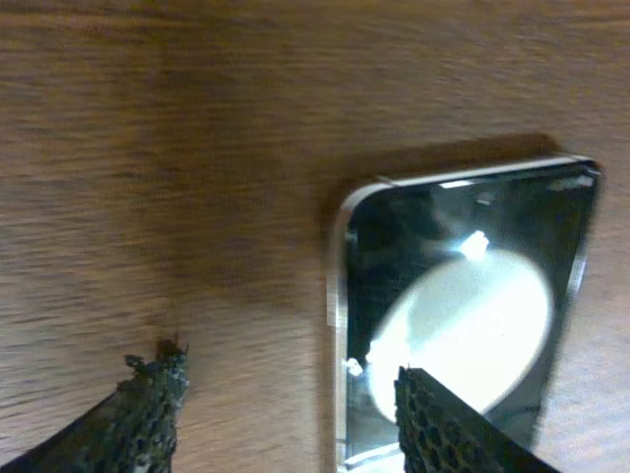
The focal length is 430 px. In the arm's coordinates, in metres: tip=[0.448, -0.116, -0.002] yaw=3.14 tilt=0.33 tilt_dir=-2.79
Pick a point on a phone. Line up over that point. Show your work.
Phone: at (458, 243)
Where the gripper would land: (277, 360)
Error right in the image: about 0.041 m
Error up in the image: about 0.029 m
Image right, in the arm's axes = (cos(yaw), sin(yaw)) = (cos(3.14), sin(3.14)) = (-1.000, 0.002)
Image up, in the arm's axes = (-sin(yaw), cos(yaw)) = (-0.002, -1.000)
Move = error right * image right + error up * image up = 0.041 * (-1.000, 0.002) + 0.029 * (-0.002, -1.000) = (-0.041, -0.029) m
New position = tip + move = (0.448, -0.116) + (-0.041, -0.029) = (0.407, -0.145) m
Length of the move = sqrt((-0.041)^2 + (-0.029)^2) = 0.050 m
Already lined up (within 0.02 m)? 0.050 >= 0.02, so no
